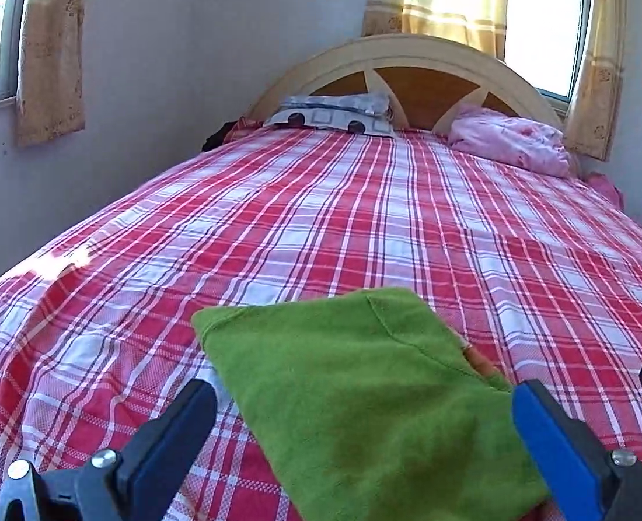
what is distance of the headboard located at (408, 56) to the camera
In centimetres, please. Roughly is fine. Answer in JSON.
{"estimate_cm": 154}
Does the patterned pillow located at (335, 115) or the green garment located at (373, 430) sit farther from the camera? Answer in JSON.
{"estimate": "patterned pillow"}
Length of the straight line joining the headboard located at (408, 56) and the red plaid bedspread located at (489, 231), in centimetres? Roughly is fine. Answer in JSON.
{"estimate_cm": 135}
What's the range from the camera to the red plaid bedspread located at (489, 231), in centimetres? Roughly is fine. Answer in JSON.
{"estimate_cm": 59}
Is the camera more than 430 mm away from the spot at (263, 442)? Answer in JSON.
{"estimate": false}
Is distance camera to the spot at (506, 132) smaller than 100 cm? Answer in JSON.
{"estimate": false}
